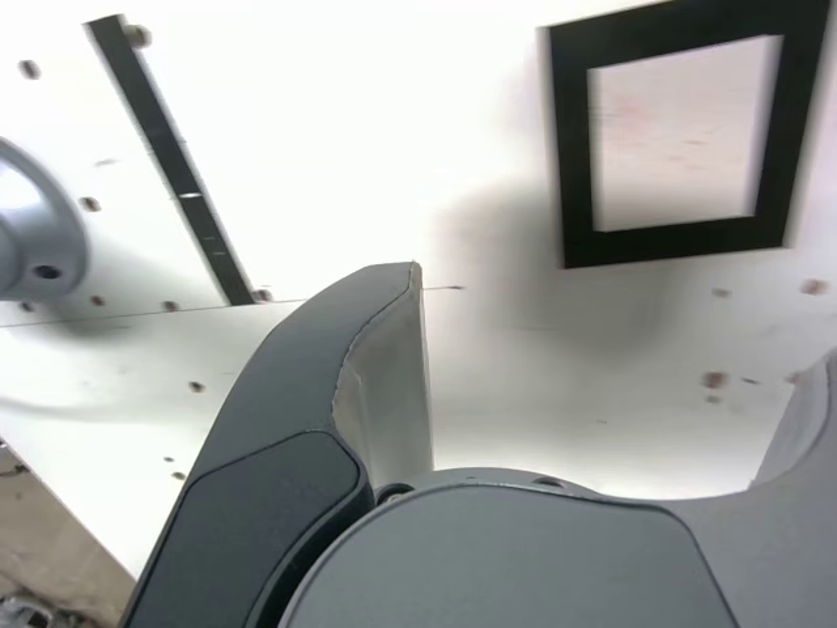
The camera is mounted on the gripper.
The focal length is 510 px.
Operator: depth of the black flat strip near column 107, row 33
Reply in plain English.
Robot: The black flat strip near column 107, row 33 sits 8.7 inches from the camera.
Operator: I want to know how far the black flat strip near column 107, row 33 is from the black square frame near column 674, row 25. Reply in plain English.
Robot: The Euclidean distance from the black flat strip near column 107, row 33 to the black square frame near column 674, row 25 measures 9.1 inches.
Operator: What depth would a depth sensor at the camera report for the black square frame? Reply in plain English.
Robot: Seen from the camera, the black square frame lies at a depth of 7.2 inches.
